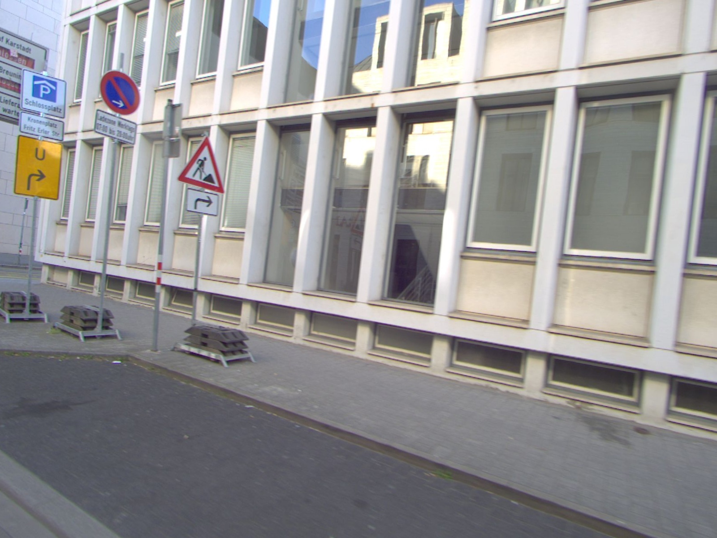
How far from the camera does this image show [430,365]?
6439 mm

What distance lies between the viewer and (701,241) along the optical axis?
5.21 meters

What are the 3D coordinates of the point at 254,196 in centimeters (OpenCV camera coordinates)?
(-195, -131, 828)

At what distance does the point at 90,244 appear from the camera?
37.6 ft

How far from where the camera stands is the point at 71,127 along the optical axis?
40.4ft

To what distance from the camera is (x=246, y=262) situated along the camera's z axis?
27.2 ft

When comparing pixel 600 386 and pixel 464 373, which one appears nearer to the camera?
pixel 600 386

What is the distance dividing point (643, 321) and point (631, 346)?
0.41 metres

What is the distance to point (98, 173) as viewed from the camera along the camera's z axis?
11704 millimetres

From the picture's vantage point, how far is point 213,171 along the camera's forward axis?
6.41 metres

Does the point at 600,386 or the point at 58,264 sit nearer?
the point at 600,386

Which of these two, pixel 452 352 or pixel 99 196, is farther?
pixel 99 196

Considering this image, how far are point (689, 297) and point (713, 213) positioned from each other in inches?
38.2

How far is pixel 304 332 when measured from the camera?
25.3ft

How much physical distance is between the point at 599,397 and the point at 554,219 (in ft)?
7.27

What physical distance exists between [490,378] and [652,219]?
2.75m

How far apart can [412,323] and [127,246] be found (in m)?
7.34

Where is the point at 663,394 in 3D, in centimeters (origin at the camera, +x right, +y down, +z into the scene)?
(350, 139, 511)

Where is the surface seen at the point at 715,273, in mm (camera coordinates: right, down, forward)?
(3971, 50, 5008)

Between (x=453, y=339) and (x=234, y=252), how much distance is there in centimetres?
469

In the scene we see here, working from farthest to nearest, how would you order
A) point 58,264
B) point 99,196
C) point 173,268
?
point 58,264, point 99,196, point 173,268

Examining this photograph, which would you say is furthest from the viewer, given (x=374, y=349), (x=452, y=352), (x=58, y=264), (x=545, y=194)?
(x=58, y=264)

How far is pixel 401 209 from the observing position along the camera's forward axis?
742cm
